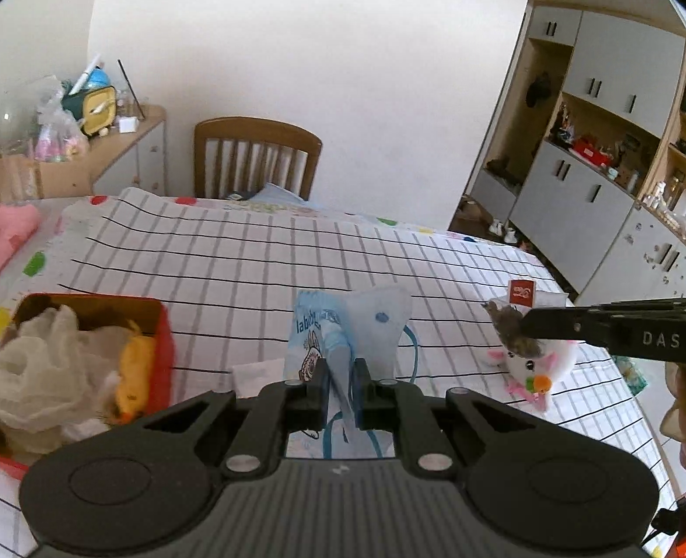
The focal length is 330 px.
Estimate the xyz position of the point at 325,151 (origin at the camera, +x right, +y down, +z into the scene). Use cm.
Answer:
(-6.7, -48.4, 118.2)

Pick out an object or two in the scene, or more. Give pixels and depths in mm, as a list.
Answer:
- yellow plush toy (133,374): 213 mm
- red label (522,292): 192 mm
- soft blue printed packet (344,326): 162 mm
- wooden chair (254,158): 1103 mm
- red box (165,346): 261 mm
- wide table (254,268): 437 mm

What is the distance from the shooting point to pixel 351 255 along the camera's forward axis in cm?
51.3

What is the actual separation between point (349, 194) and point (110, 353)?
1186 millimetres

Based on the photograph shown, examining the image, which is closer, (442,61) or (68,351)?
(68,351)

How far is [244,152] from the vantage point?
1.071 m

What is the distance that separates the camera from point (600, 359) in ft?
1.490

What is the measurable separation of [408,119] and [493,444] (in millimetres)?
1294

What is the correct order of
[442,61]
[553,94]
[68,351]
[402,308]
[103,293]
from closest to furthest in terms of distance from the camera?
[402,308] < [68,351] < [103,293] < [442,61] < [553,94]

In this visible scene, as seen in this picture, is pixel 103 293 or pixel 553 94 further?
pixel 553 94

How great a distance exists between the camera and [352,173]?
126.4 centimetres

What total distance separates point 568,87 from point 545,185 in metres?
0.857

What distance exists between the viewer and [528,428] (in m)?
0.067

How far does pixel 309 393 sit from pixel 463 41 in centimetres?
137.4

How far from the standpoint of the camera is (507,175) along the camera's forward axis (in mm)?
2621

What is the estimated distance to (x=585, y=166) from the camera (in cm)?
174.8

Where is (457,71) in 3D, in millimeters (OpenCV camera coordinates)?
(451, -819, 1043)

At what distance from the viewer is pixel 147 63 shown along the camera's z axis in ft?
2.624
